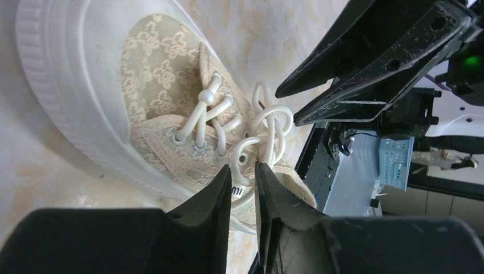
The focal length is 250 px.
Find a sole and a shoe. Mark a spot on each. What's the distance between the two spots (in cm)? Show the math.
Sole: pixel (47, 48), depth ≈ 10.1 cm
Shoe: pixel (141, 99), depth ≈ 12.5 cm
Offset in the image plane ≈ 3.4 cm
Depth offset = 12.5 − 10.1 = 2.4 cm
Total distance = √(offset in the image plane² + depth offset²) = √(3.4² + 2.4²) = 4.2 cm
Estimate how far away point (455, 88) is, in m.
0.263
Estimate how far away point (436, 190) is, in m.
3.932
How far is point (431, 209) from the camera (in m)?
3.953
